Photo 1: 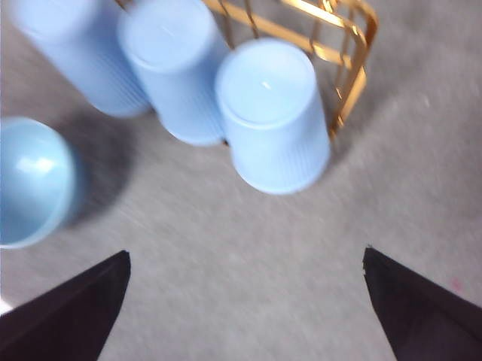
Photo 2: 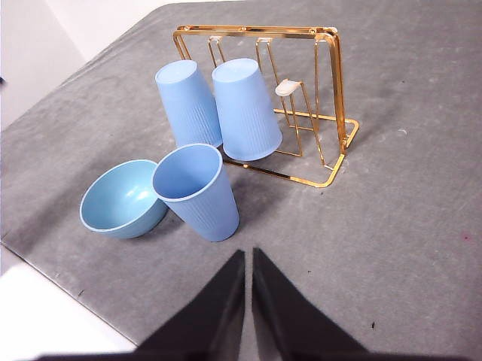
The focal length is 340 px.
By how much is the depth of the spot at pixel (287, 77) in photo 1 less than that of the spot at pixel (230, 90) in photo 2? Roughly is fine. 20 cm
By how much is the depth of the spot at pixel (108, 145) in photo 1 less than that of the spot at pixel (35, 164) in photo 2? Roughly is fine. 30 cm
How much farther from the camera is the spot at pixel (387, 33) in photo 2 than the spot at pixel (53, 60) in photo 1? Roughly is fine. 37 cm
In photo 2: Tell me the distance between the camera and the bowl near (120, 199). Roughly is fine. 50 cm
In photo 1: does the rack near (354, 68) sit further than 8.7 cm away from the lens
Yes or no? yes
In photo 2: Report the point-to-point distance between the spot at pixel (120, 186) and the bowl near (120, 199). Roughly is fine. 2 cm
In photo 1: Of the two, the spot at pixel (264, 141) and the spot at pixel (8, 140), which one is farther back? the spot at pixel (8, 140)
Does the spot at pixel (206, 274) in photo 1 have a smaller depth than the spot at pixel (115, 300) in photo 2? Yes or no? yes
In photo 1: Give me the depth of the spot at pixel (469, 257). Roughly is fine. 29 cm
